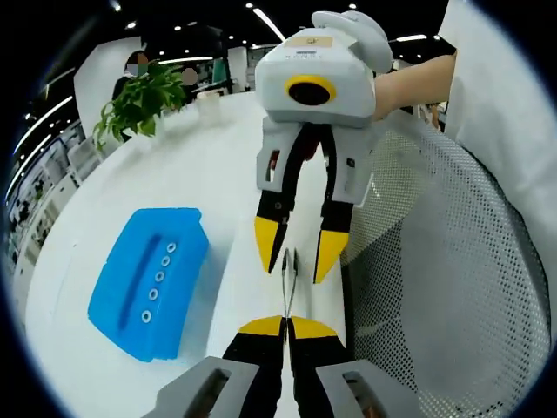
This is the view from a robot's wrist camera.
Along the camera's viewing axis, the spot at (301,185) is 29.4 centimetres out.
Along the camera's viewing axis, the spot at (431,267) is 14.3 centimetres out.
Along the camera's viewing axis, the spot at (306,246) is 21.6 centimetres out.
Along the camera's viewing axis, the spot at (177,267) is 15.0 centimetres out.
